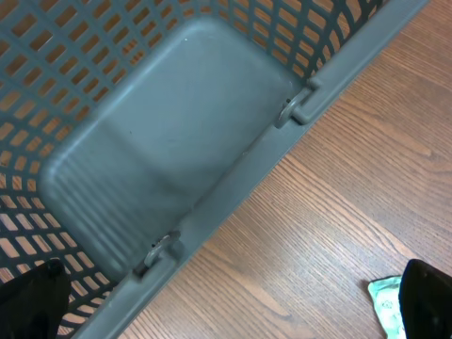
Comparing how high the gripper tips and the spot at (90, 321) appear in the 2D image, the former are higher.
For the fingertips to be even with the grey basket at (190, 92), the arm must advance 37.8 centimetres.
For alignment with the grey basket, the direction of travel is left.
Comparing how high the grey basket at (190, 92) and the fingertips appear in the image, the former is higher.
